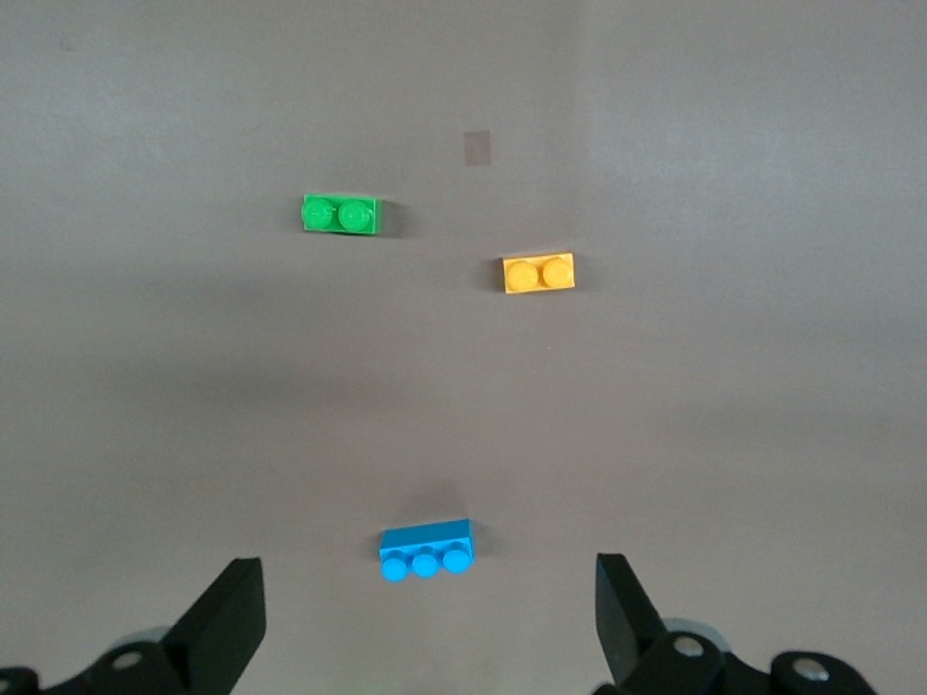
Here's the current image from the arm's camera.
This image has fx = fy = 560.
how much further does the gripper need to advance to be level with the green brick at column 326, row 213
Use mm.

328 millimeters.

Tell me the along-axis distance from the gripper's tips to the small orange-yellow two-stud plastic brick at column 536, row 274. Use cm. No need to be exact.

34 centimeters.

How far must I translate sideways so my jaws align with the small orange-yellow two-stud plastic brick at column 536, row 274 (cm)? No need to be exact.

Right: 7 centimeters.

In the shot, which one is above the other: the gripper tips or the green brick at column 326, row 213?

The green brick at column 326, row 213.

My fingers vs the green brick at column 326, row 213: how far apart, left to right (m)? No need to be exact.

Left: 0.11 meters.

